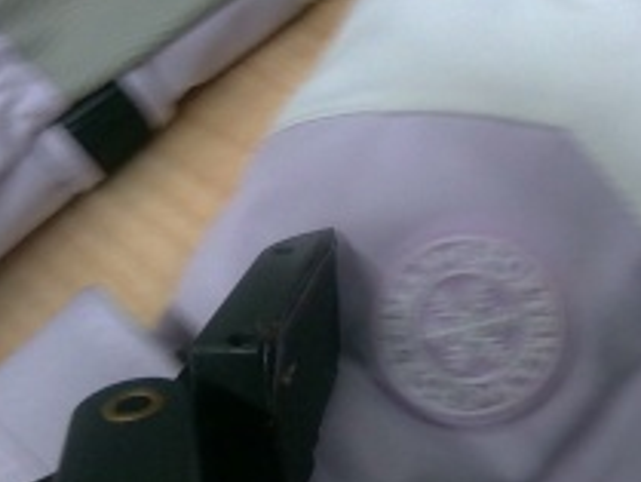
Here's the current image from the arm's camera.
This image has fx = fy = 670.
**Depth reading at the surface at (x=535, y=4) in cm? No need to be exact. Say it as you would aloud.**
eleven centimetres

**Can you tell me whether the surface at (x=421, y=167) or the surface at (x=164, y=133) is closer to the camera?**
the surface at (x=421, y=167)

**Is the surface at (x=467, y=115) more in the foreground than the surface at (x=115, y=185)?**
yes

